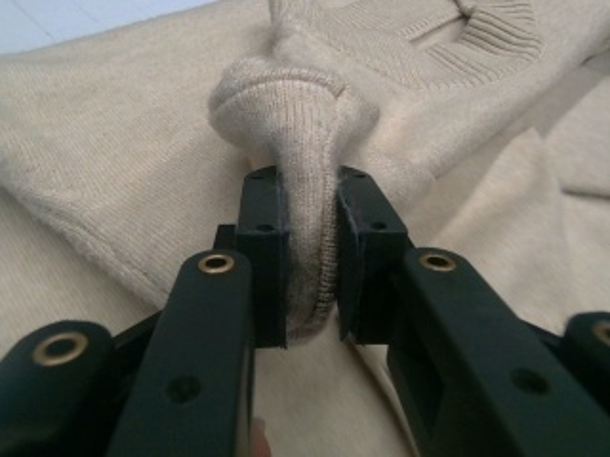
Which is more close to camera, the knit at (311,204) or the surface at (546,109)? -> the knit at (311,204)
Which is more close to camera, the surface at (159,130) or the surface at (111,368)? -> the surface at (111,368)
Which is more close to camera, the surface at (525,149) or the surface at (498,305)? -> the surface at (498,305)
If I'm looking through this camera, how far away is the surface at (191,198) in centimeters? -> 14.9 cm
